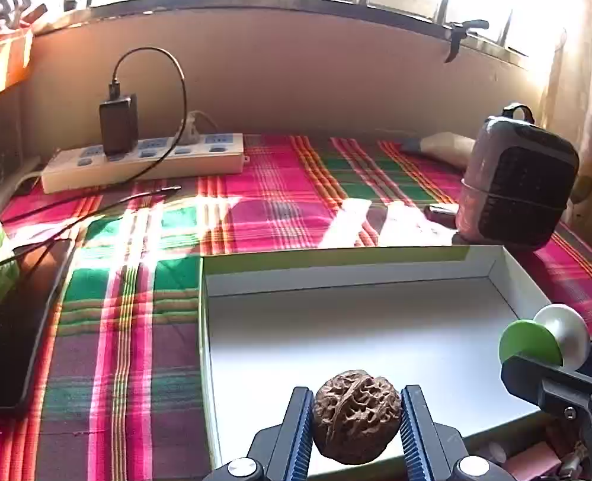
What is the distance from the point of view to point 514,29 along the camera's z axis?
0.517 m

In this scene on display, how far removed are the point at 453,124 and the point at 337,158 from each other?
0.275 m

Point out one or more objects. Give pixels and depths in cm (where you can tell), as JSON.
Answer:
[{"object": "brown walnut", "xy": [357, 415], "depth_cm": 9.3}, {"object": "phone", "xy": [10, 327]}, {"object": "spool", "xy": [543, 336], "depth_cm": 11.5}, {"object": "power strip", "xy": [143, 162], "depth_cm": 38.2}]

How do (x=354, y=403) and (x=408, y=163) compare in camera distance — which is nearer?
(x=354, y=403)

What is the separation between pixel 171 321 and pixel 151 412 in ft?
0.220

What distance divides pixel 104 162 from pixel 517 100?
0.701m

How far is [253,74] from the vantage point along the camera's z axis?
0.512m

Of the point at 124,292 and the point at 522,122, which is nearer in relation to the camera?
the point at 124,292

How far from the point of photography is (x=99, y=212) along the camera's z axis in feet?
1.088

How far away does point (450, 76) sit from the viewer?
1.811ft

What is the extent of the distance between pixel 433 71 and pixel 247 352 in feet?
1.809

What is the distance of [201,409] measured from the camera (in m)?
0.177

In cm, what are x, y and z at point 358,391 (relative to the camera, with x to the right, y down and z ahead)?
(1.8, 4.4, 10.0)

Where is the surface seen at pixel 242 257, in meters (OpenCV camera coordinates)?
(-0.035, 0.011, 0.235)

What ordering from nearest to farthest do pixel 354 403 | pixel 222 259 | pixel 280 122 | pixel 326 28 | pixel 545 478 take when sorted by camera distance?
pixel 354 403, pixel 545 478, pixel 222 259, pixel 326 28, pixel 280 122

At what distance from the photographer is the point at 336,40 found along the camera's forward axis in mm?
502

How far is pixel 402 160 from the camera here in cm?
51.3

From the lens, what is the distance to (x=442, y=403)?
0.610 feet
